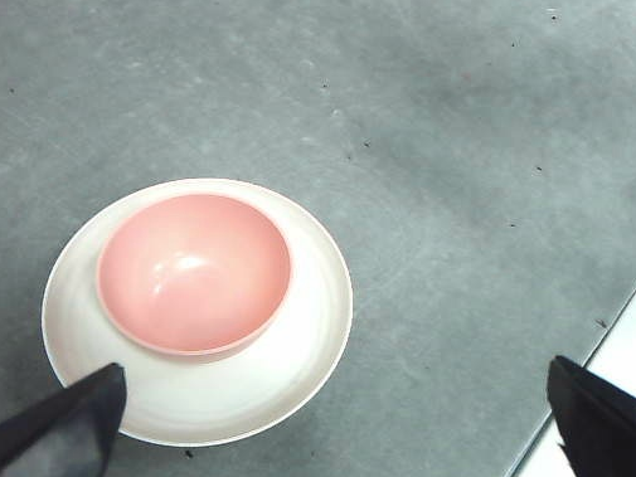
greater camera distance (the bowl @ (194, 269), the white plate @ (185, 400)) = bowl
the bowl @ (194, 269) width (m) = 0.123
